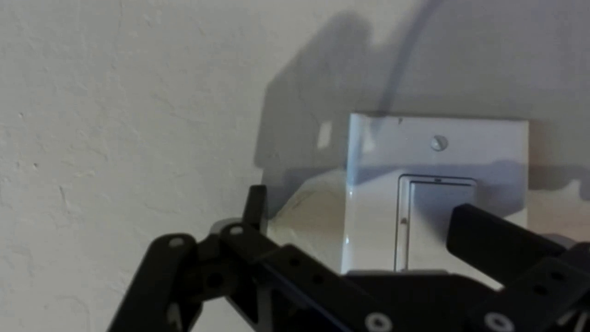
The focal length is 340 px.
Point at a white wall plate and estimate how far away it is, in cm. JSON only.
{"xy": [416, 156], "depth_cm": 15.0}
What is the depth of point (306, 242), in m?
0.16
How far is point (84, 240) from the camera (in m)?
0.17
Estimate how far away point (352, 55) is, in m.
0.16
